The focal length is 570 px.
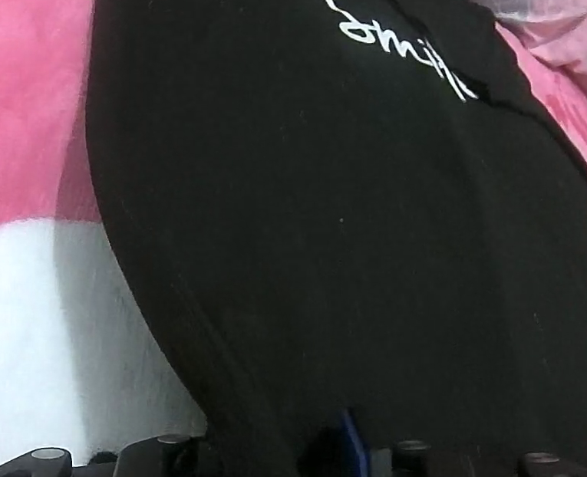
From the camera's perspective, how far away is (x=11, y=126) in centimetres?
16.3

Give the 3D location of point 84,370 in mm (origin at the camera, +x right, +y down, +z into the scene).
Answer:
(-53, 33, 136)

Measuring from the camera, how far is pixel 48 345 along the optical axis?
0.135 m

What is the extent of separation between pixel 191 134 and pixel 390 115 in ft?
0.463

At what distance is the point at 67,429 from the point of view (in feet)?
0.414

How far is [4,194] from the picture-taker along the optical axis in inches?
5.90

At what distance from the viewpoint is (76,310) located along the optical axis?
0.144 metres

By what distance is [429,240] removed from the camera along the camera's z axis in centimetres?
23.9

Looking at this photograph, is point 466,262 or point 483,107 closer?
point 466,262

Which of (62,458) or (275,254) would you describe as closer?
(62,458)

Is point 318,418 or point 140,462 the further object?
point 318,418

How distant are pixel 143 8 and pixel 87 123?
0.091 m

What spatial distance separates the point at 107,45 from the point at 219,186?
80 millimetres

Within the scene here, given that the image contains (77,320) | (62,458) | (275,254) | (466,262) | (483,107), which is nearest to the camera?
(62,458)

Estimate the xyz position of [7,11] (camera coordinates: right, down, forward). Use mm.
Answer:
(-111, -91, 192)

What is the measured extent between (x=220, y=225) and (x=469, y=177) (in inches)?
6.95

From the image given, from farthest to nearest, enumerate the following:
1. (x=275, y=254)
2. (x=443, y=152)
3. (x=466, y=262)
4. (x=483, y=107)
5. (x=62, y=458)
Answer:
(x=483, y=107)
(x=443, y=152)
(x=466, y=262)
(x=275, y=254)
(x=62, y=458)

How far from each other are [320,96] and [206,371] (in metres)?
0.178

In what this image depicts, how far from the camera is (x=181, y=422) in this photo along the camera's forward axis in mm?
141

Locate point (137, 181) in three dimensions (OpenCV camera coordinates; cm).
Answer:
(-4.8, -1.8, 17.2)

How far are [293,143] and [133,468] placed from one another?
16.9cm

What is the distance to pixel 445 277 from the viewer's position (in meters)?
0.227

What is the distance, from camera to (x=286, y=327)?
0.529 feet
